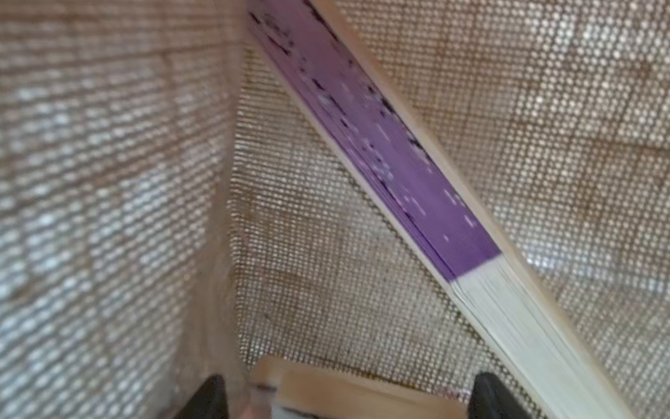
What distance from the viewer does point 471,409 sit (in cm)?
9.6

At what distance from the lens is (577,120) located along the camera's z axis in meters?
0.097

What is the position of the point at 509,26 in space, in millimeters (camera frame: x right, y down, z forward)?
(40, -40, 94)

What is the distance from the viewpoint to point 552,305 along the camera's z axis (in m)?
0.115

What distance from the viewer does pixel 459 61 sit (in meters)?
0.099

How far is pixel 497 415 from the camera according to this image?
8.7 cm

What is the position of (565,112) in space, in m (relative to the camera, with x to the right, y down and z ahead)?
(0.054, -0.021, 0.097)

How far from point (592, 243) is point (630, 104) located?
0.110ft

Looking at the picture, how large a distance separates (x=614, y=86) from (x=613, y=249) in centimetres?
3.9

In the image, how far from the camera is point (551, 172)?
0.104m

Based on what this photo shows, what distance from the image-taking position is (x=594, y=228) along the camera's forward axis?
0.106 metres

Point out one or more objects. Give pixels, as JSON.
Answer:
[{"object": "purple fan", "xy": [353, 117]}]

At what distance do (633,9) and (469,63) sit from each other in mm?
34

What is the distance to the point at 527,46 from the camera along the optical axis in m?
0.094
